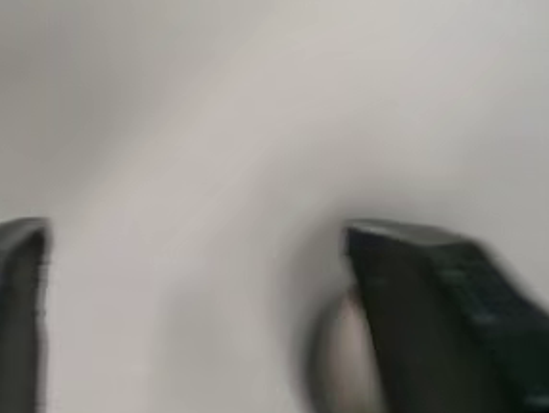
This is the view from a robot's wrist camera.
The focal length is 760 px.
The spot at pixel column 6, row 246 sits 0.081 m from the camera.
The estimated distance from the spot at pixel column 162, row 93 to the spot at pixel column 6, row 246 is 0.111 m.
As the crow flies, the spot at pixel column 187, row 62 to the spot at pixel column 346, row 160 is 0.047 m.
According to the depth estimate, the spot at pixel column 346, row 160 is 0.199 m from the camera.
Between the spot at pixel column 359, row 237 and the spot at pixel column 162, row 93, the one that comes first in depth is the spot at pixel column 359, row 237.
